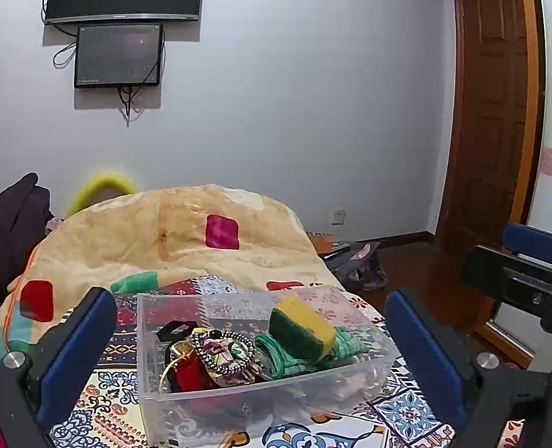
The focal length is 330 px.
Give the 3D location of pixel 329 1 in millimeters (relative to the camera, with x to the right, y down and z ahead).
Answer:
(318, -1208, 1496)

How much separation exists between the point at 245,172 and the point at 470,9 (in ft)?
6.343

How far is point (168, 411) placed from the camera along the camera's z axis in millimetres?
227

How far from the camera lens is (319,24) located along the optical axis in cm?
152.5

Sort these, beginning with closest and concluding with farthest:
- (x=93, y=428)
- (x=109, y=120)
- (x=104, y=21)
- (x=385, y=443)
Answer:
(x=93, y=428) → (x=385, y=443) → (x=104, y=21) → (x=109, y=120)

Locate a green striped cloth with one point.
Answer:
(278, 355)

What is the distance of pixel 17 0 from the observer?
90.5 centimetres

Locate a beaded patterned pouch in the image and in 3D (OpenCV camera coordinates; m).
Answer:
(224, 355), at (-0.046, 0.123, 0.286)

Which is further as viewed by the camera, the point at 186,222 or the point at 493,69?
the point at 493,69

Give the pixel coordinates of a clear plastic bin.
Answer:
[166, 393]

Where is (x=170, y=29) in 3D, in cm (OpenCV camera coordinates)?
(-47.8, -89.8, 127.4)

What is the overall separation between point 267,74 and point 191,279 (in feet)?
4.165

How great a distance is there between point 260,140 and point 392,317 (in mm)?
1604

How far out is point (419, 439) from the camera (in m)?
0.268

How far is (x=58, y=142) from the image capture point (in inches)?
49.62

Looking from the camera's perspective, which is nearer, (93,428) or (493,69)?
(93,428)

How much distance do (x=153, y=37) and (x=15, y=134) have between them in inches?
31.88

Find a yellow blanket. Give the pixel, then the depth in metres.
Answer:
(196, 237), 0.765 metres

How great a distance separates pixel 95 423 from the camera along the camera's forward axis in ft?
0.791

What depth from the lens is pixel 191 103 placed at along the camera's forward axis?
144.3 cm

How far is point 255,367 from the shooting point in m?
0.295
